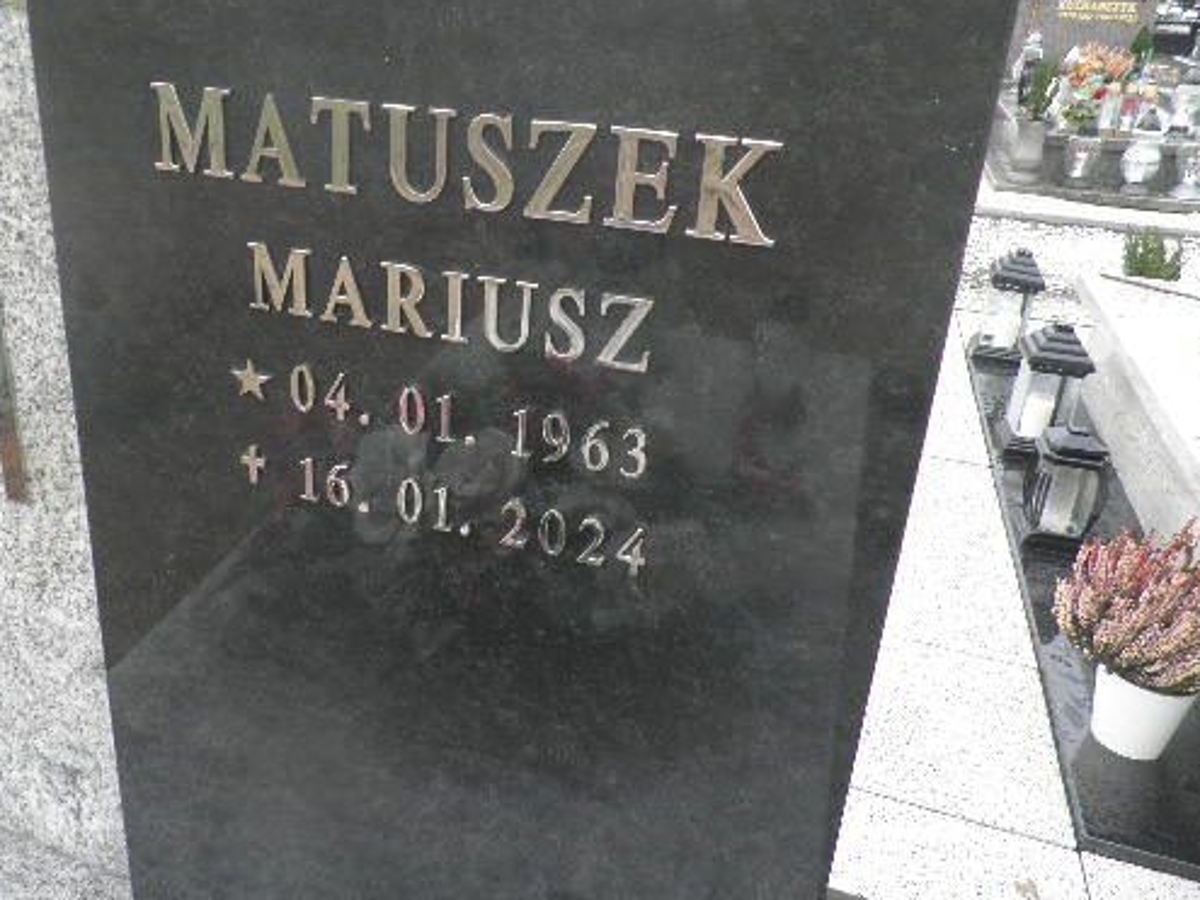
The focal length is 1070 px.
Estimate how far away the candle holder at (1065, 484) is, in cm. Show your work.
Edge pixels: (1066, 425), (1066, 542)
Real size ≈ 24.9 cm
Size in pixels = 542 − 425 = 117 px
Distance from the camera = focal length × real size / size in pixels = 1070 × 24.9 / 117 = 227.7 cm
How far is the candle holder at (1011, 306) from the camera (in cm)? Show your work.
Edge pixels: (1026, 248), (993, 364)
Real size ≈ 35.9 cm
Size in pixels = √((1026 − 993)² + (364 − 248)²) = 121 px
Distance from the camera = focal length × real size / size in pixels = 1070 × 35.9 / 121 = 317.5 cm
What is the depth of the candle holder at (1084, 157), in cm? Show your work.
Edge pixels: (1080, 136), (1080, 184)
Real size ≈ 22.9 cm
Size in pixels = 184 − 136 = 48 px
Distance from the camera = focal length × real size / size in pixels = 1070 × 22.9 / 48 = 510.5 cm
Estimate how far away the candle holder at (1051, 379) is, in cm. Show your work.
Edge pixels: (1060, 321), (1019, 454)
Real size ≈ 33.8 cm
Size in pixels = √((1060 − 1019)² + (454 − 321)²) = 139 px
Distance from the camera = focal length × real size / size in pixels = 1070 × 33.8 / 139 = 260.2 cm
